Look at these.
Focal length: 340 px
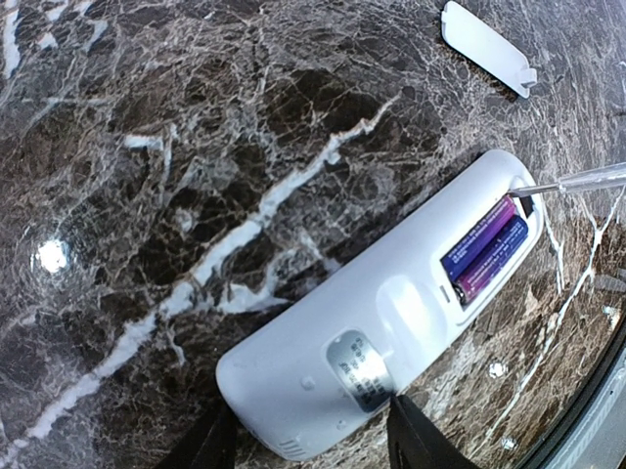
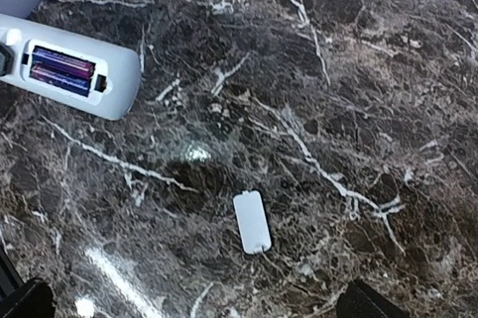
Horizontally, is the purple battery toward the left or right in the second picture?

Left.

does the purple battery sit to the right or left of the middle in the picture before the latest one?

Right.

